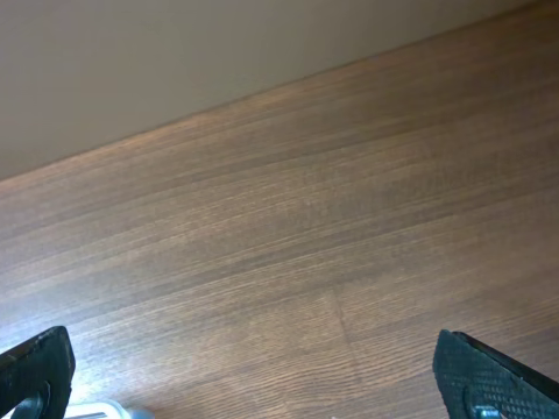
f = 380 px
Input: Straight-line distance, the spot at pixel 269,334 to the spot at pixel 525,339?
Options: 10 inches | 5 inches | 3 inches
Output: 10 inches
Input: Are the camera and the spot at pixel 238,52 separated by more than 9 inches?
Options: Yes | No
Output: Yes
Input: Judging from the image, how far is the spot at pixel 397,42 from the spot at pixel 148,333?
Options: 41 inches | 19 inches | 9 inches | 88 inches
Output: 19 inches
